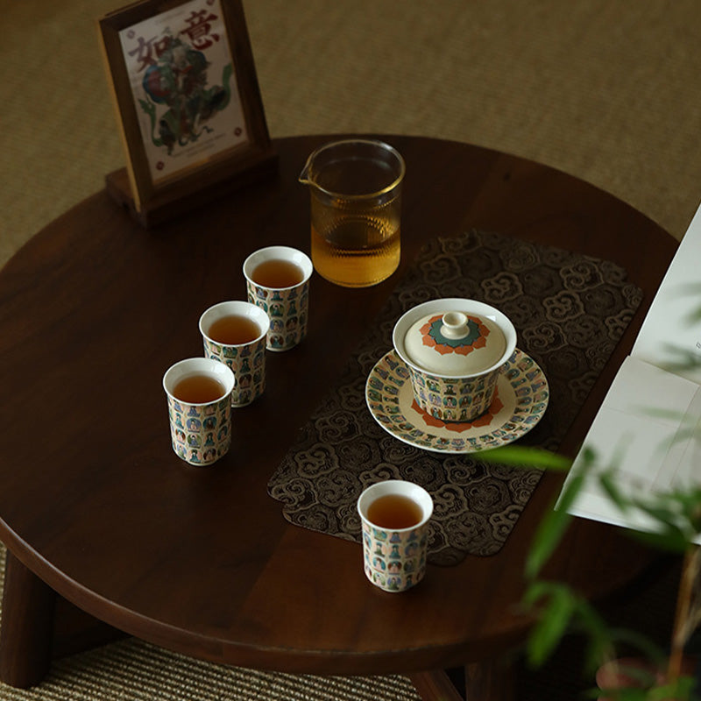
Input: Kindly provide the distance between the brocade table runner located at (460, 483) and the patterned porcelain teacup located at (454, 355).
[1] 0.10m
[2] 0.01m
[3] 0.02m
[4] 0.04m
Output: [1]
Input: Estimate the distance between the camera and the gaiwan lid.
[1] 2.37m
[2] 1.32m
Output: [2]
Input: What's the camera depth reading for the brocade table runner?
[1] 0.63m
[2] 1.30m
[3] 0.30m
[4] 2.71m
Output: [2]
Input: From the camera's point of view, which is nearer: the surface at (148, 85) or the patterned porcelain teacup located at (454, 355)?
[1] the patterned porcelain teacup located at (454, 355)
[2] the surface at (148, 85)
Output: [1]
